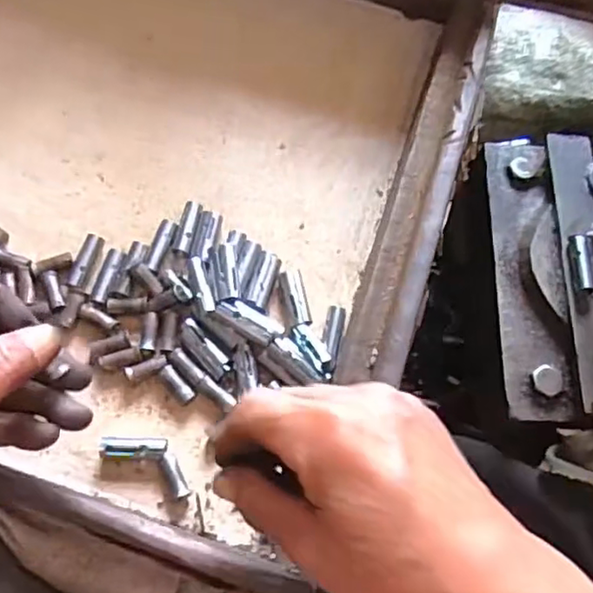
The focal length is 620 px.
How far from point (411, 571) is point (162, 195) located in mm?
306

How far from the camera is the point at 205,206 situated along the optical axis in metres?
0.420

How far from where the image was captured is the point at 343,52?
1.580ft

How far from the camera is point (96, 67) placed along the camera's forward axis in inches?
18.27

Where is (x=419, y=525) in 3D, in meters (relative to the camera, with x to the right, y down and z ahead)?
(0.039, 0.072, 0.195)

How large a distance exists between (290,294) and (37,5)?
31.4cm

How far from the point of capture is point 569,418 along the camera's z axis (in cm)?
37.1

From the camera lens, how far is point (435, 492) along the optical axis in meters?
0.202

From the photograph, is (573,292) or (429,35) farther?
(429,35)

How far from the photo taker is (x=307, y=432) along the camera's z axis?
8.32 inches

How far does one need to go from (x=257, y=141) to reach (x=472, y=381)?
0.855 ft

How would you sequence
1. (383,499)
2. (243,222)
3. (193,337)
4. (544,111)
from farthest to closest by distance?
(544,111), (243,222), (193,337), (383,499)

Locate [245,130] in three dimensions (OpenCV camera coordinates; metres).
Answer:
(-0.037, -0.119, 0.444)

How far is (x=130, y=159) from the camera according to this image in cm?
43.4

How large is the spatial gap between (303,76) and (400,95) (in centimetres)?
7.5

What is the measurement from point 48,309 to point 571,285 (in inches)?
12.88

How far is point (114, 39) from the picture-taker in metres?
0.478

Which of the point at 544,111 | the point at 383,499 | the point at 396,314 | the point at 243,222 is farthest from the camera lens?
the point at 544,111

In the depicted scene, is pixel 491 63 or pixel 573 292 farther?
pixel 491 63

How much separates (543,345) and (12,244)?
0.346 metres

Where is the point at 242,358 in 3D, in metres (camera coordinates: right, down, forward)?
(-0.033, 0.037, 0.371)

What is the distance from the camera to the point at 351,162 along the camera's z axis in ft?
1.433
